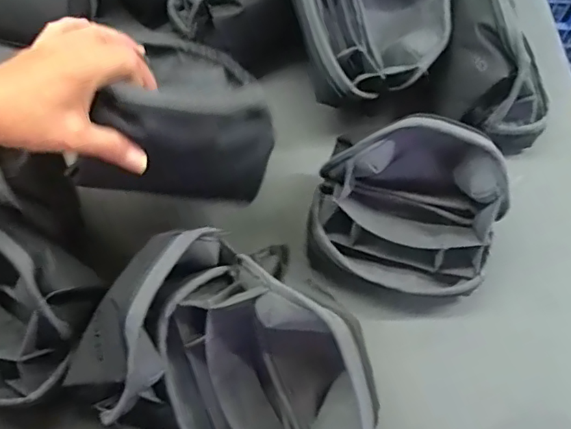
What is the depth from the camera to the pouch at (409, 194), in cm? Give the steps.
Edges: (311, 205), (509, 205)
True span parallel to the image plane ~ 18.4 cm
Span in pixels = 509 - 311 = 198 px
Focal length ~ 530 px
Distance = focal length * true span / span in pixels = 530 * 18.4 / 198 = 49.3 cm
